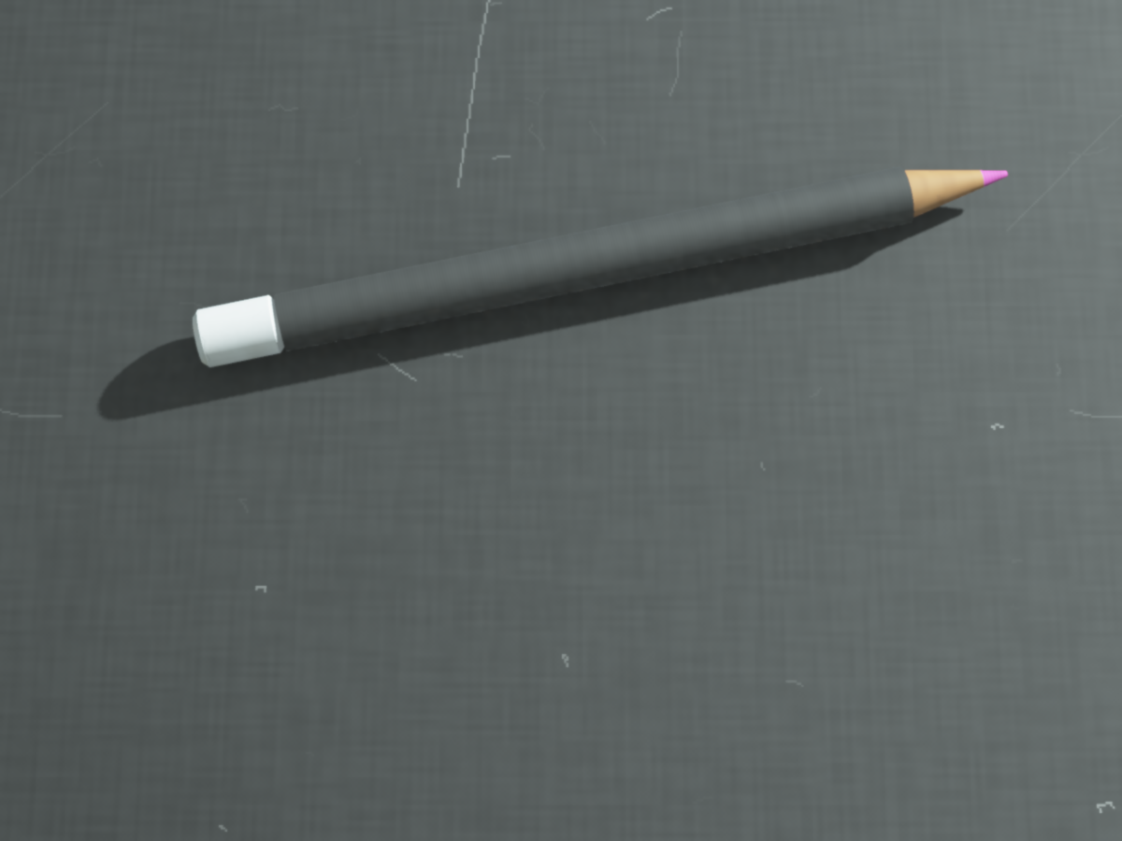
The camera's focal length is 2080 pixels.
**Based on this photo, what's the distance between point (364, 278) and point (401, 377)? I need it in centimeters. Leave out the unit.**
2

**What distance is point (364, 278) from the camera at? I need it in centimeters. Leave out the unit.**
34

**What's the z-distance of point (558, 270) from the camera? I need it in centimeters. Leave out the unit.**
34

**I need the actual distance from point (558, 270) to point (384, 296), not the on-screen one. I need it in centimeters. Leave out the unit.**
3

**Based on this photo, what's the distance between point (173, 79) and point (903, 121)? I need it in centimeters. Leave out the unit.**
13

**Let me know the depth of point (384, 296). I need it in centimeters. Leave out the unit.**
34

